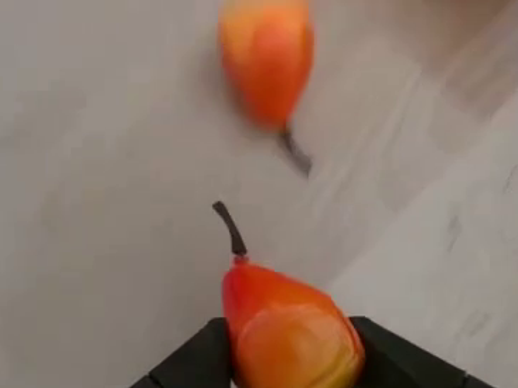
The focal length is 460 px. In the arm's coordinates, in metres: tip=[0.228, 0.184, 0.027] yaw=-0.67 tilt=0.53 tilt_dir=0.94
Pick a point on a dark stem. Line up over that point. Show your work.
Dark stem: at (238, 248)
Going straight down, the gripper lands at: (286, 334)
Gap right in the picture ≈ -0.013 m
Gap up in the picture ≈ 0.026 m
Picture right, in the arm's axes = (cos(yaw), sin(yaw)) = (cos(-0.67), sin(-0.67)) = (0.784, -0.621)
Picture up, in the arm's axes = (-sin(yaw), cos(yaw)) = (0.621, 0.784)
Move = gap right × picture right + gap up × picture up = -0.013 × (0.784, -0.621) + 0.026 × (0.621, 0.784) = (0.006, 0.028) m
Goal = tip + move = (0.228, 0.184) + (0.006, 0.028) = (0.234, 0.212) m
Distance to move = √(0.006² + 0.028²) = 0.029 m
Already lined up (within 0.02 m)? 0.029 ≥ 0.02, so no
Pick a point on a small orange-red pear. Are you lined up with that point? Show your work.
Small orange-red pear: at (295, 340)
Going straight down, the gripper lands at: (286, 334)
Gap right in the picture ≈ 0.000 m
Gap up in the picture ≈ -0.001 m
Picture right, in the arm's axes = (cos(yaw), sin(yaw)) = (cos(-0.67), sin(-0.67)) = (0.784, -0.621)
Picture up, in the arm's axes = (-sin(yaw), cos(yaw)) = (0.621, 0.784)
Move = gap right × picture right + gap up × picture up = 0.000 × (0.784, -0.621) + (-0.001) × (0.621, 0.784) = (-0.001, -0.001) m
Goal = tip + move = (0.228, 0.184) + (-0.001, -0.001) = (0.227, 0.183) m
Distance to move = √((-0.001)² + (-0.001)²) = 0.001 m
Lined up (within 0.02 m)? 0.001 < 0.02, so yes
